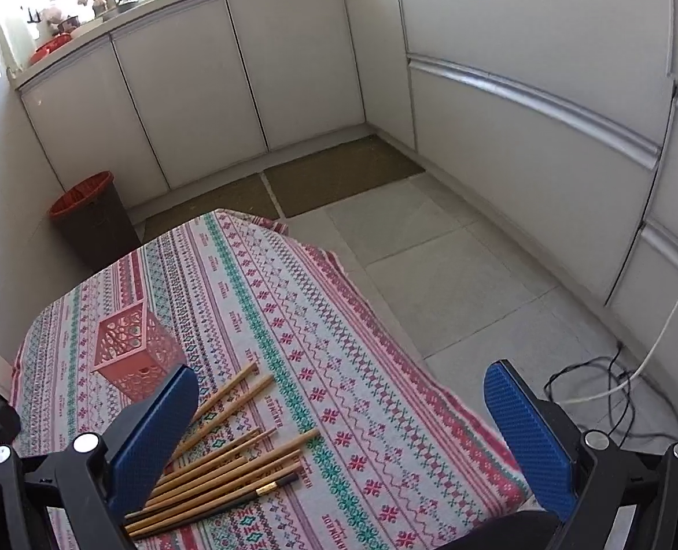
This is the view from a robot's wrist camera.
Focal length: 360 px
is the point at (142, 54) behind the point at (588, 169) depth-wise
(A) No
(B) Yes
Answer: B
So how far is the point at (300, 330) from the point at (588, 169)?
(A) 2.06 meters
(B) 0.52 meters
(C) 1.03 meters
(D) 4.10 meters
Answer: B
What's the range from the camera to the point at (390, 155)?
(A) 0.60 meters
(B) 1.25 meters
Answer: B
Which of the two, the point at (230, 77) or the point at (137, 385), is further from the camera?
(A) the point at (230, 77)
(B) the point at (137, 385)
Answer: A
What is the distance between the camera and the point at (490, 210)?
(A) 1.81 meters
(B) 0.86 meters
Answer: B
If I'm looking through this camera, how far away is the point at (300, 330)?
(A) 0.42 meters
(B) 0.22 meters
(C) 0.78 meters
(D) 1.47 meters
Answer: A
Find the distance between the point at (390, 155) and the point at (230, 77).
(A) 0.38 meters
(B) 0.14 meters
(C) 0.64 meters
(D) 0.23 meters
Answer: C
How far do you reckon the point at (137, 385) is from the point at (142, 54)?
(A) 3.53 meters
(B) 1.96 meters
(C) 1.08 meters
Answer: C
